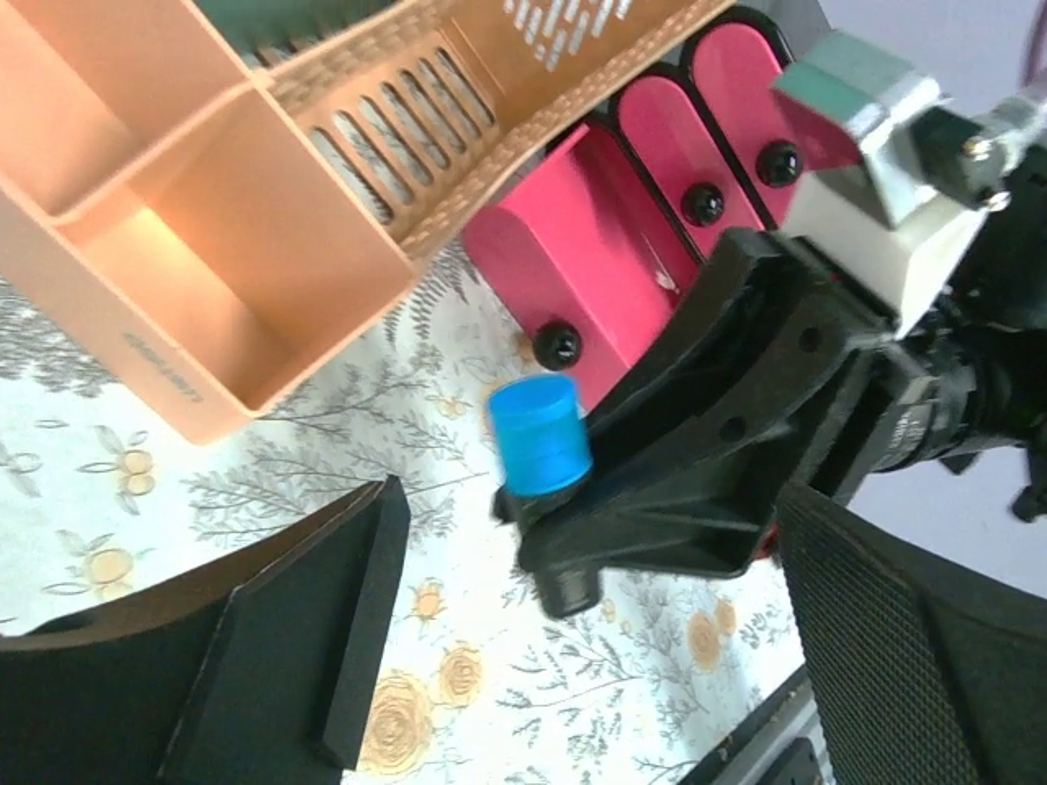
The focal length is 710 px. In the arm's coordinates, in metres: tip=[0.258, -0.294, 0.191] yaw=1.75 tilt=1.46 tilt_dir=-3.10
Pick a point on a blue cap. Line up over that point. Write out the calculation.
Blue cap: pixel (539, 432)
Spot straight below the gripper: (199, 610)
Offset right in the image ≈ 0.018 m
Offset up in the image ≈ 0.030 m
Image right, in the arm's axes = (cos(yaw), sin(yaw)) = (cos(1.75), sin(1.75)) = (-0.178, 0.984)
Image up, in the arm's axes = (-sin(yaw), cos(yaw)) = (-0.984, -0.178)
Move = offset right × image right + offset up × image up = 0.018 × (-0.178, 0.984) + 0.030 × (-0.984, -0.178) = (-0.033, 0.012) m
New position = tip + move = (0.258, -0.294) + (-0.033, 0.012) = (0.225, -0.282) m
Length of the move = √((-0.033)² + 0.012²) = 0.035 m
Lined up before the move (within 0.02 m)? 0.035 ≥ 0.02, so no
